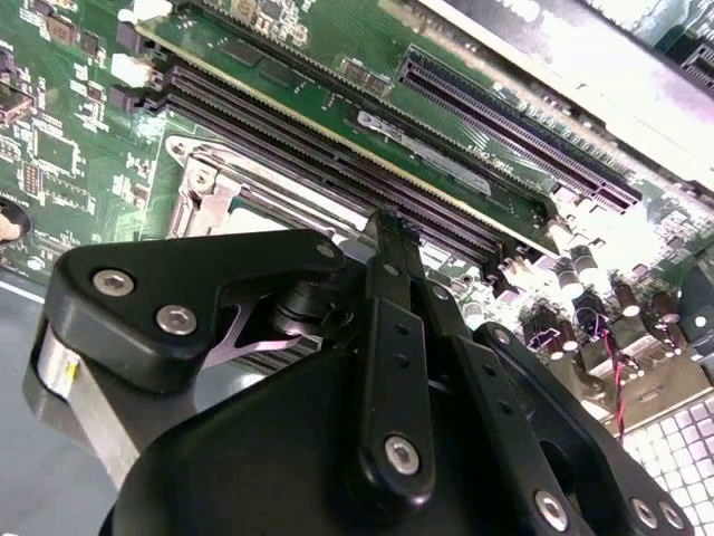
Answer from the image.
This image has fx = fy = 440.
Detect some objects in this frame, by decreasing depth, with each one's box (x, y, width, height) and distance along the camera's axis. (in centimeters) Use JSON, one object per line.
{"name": "green computer motherboard", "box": [0, 0, 714, 331], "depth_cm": 15.3}
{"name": "green RAM module", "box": [138, 11, 419, 244], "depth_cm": 14.1}
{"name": "silver metal bar", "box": [358, 111, 133, 86], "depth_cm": 13.6}

